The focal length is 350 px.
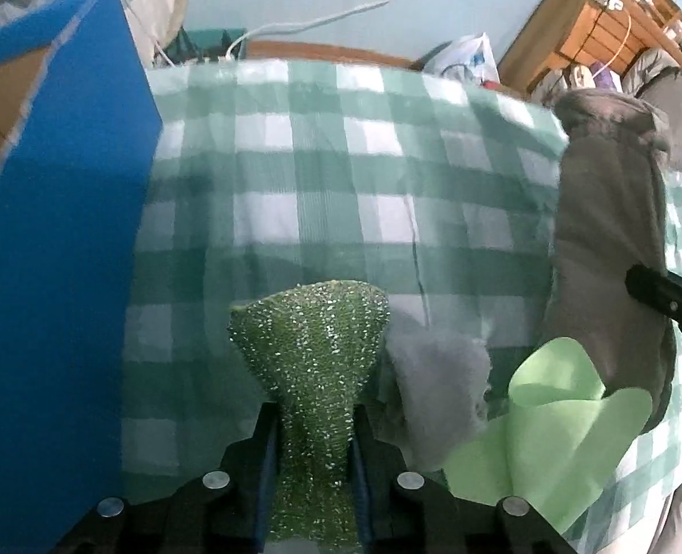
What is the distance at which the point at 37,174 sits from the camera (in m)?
0.08

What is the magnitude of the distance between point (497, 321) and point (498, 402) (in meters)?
0.05

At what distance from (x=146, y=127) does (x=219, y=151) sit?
0.152 ft

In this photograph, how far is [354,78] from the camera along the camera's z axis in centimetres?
22.0

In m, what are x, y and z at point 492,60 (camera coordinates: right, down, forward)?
(0.512, -0.728, 0.925)

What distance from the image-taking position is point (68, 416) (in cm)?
9.6

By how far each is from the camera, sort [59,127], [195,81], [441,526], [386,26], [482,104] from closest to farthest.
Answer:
1. [441,526]
2. [59,127]
3. [195,81]
4. [482,104]
5. [386,26]

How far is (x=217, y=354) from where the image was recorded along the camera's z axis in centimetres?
15.5

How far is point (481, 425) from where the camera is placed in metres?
0.13

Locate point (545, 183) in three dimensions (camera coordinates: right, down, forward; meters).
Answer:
(0.157, -0.076, 0.231)

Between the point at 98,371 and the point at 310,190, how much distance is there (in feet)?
0.46

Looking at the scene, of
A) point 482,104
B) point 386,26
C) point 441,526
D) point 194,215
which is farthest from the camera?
point 386,26

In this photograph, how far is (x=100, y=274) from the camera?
0.421 ft

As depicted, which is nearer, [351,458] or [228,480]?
[228,480]

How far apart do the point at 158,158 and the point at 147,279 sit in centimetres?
7.4

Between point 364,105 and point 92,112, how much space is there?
164mm

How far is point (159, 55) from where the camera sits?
83.6 cm

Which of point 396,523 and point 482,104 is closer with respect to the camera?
point 396,523

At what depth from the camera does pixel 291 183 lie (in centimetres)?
18.7

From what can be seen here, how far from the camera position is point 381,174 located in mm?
200

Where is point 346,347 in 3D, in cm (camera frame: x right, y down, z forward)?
(0.2, 2.1, 10.1)

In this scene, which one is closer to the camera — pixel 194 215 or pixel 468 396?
pixel 468 396

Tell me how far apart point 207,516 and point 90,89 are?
15.6 centimetres
